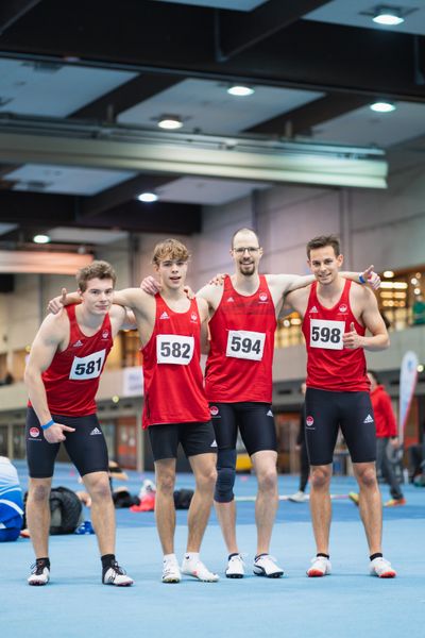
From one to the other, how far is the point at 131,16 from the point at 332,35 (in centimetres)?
303

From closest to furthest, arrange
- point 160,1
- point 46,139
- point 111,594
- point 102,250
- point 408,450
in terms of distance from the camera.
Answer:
point 111,594 → point 160,1 → point 46,139 → point 408,450 → point 102,250

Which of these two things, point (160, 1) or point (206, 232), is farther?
point (206, 232)

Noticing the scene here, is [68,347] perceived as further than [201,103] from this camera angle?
No

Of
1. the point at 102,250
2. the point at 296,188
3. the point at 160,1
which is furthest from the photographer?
the point at 102,250

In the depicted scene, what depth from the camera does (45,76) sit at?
1931cm

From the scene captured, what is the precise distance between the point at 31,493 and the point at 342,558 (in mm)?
2486

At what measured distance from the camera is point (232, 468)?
7266mm

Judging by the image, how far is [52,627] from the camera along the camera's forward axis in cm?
511

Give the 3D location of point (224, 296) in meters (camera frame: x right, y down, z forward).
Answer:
(0.08, -0.15, 7.37)

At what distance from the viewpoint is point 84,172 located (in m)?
26.6

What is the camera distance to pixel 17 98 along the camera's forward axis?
67.4 feet

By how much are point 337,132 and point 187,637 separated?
19719 mm

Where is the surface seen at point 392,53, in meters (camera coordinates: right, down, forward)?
(2.59, -3.81, 16.28)

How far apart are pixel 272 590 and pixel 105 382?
33.4 m

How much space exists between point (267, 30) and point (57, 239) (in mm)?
23164

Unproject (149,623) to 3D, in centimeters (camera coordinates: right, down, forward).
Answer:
(-29, 140, 521)

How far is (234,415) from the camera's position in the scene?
7.27m

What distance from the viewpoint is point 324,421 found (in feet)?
23.8

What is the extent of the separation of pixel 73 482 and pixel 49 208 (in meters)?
7.51

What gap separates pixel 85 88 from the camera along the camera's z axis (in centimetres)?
2000

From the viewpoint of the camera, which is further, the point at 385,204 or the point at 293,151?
the point at 385,204

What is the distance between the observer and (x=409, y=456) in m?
24.4
